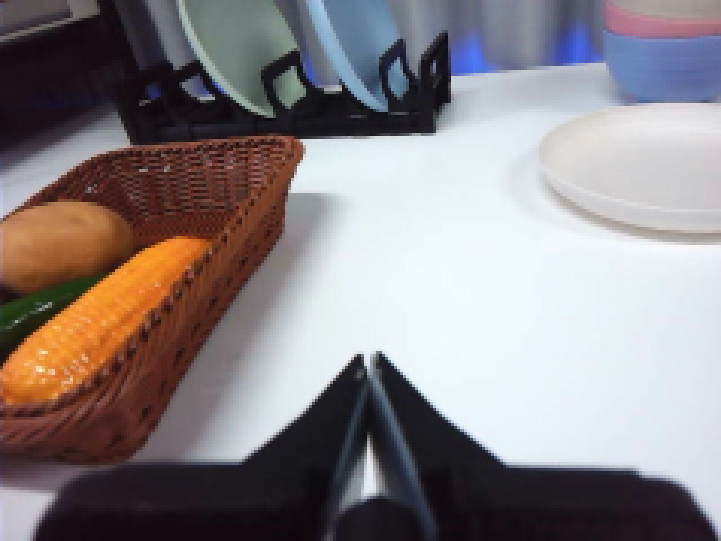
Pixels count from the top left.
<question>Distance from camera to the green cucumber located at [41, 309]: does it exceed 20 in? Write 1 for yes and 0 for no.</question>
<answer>0</answer>
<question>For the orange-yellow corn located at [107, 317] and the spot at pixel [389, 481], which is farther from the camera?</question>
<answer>The orange-yellow corn located at [107, 317]</answer>
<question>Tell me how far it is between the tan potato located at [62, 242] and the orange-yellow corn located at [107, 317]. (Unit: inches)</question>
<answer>3.7 in</answer>
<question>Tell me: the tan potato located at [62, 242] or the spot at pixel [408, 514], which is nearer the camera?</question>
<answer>The spot at pixel [408, 514]</answer>
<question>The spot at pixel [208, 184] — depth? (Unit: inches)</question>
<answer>17.4 in</answer>
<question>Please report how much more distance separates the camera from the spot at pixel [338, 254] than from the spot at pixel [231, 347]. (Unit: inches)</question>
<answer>3.0 in</answer>
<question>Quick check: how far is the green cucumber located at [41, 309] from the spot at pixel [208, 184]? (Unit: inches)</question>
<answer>7.2 in</answer>
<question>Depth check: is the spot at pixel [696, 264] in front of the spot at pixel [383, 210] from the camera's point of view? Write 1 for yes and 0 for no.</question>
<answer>1</answer>
